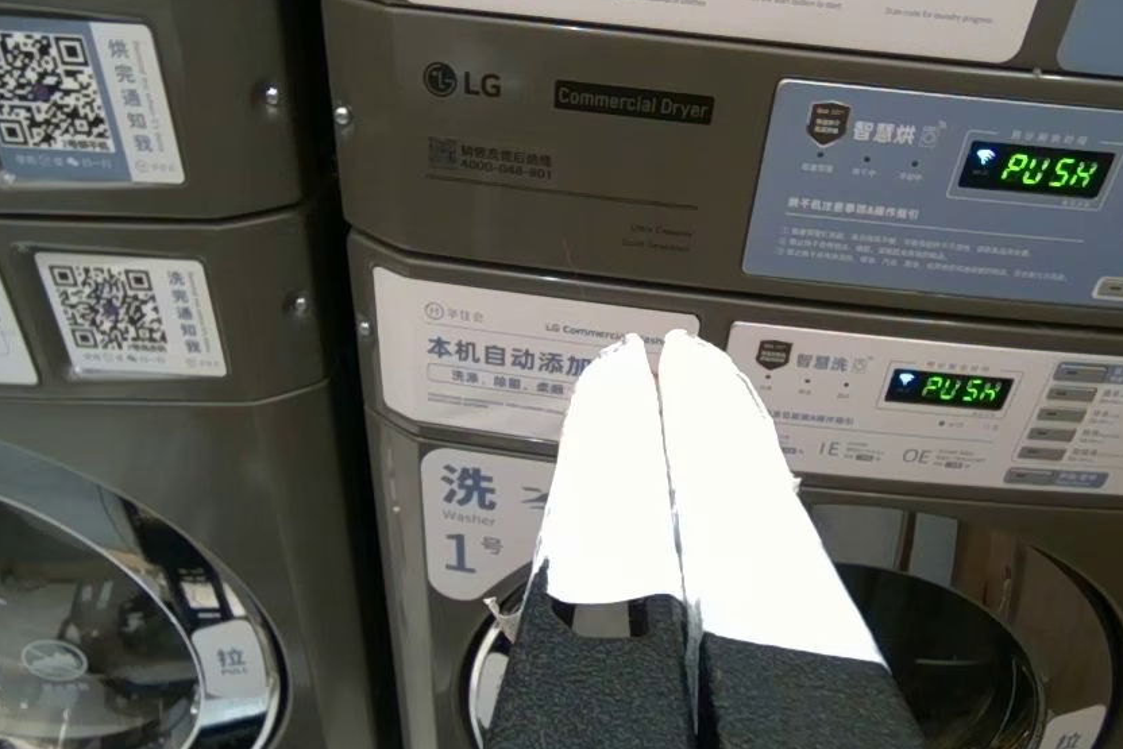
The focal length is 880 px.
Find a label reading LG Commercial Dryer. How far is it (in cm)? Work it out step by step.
Pixel: (635, 100)
Edges: (554, 94), (712, 111)
Size in pixels = √((712 - 554)² + (111 - 94)²) = 159 px
True size ≈ 7.7 cm
Depth = focal length · true size / size in pixels = 880 · 7.7 / 159 = 42.6 cm
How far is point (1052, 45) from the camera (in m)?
0.388
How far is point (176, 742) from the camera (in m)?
0.824
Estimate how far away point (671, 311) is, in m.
0.489
